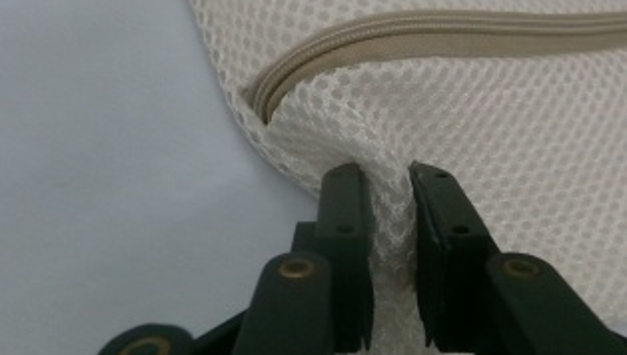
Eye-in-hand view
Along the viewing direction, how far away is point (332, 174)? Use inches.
Roughly 4.0 inches.

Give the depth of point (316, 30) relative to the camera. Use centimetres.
Roughly 12.9 centimetres.

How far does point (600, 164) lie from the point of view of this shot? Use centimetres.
Roughly 15.3 centimetres.

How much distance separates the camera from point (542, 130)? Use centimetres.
Roughly 15.5 centimetres.

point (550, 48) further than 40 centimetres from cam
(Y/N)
N.

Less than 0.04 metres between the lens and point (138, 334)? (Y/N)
N.

